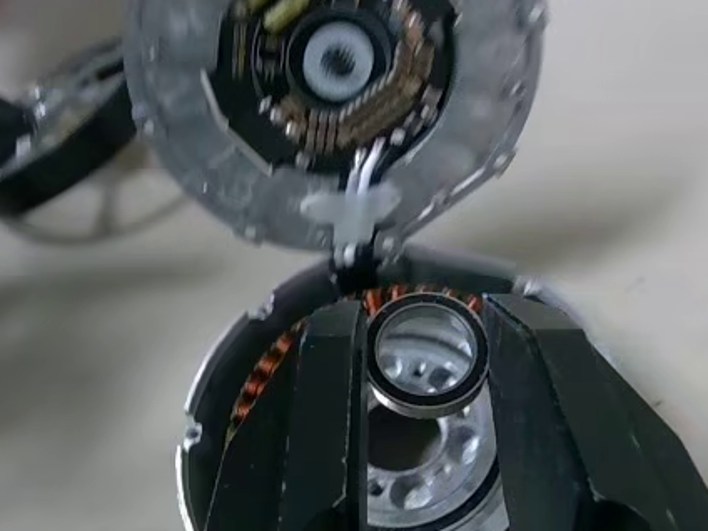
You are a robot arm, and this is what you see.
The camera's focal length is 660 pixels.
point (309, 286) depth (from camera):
14 centimetres
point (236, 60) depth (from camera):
13 centimetres
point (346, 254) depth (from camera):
14 centimetres
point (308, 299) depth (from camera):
15 centimetres
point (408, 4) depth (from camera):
13 centimetres
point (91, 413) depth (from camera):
19 centimetres
